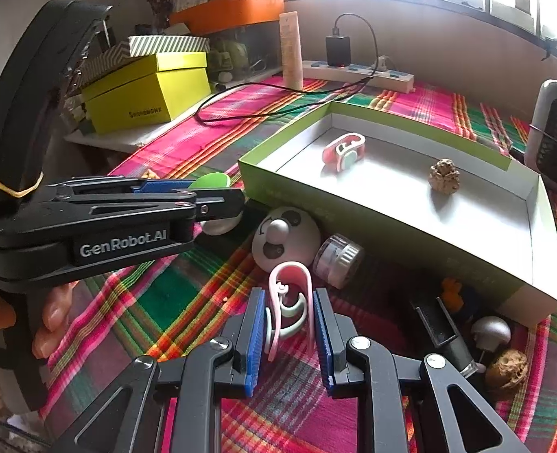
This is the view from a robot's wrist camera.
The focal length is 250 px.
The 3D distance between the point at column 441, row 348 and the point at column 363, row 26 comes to 64.0 cm.
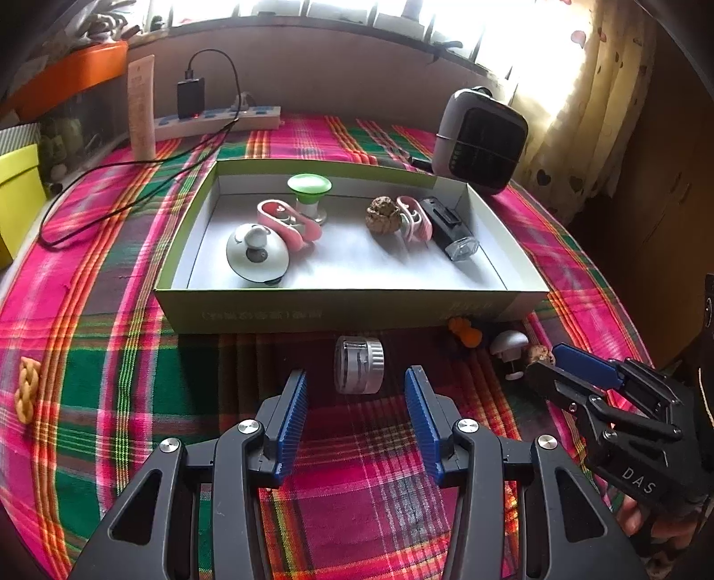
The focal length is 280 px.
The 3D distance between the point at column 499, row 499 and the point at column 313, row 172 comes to 24.1 cm.
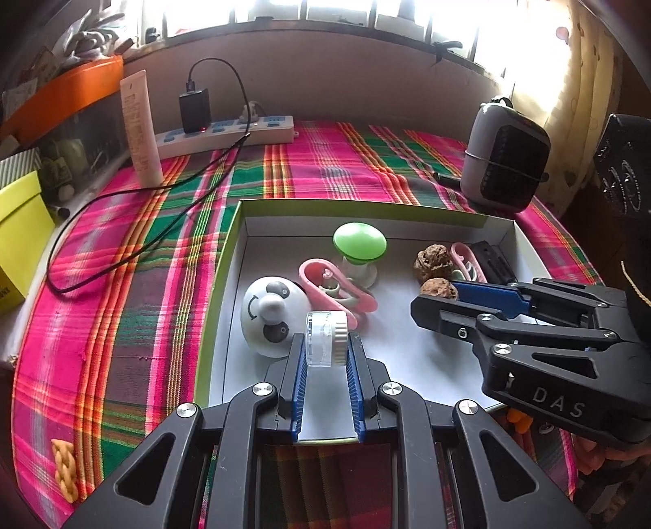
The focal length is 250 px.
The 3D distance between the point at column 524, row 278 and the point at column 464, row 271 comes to 7.8 cm.
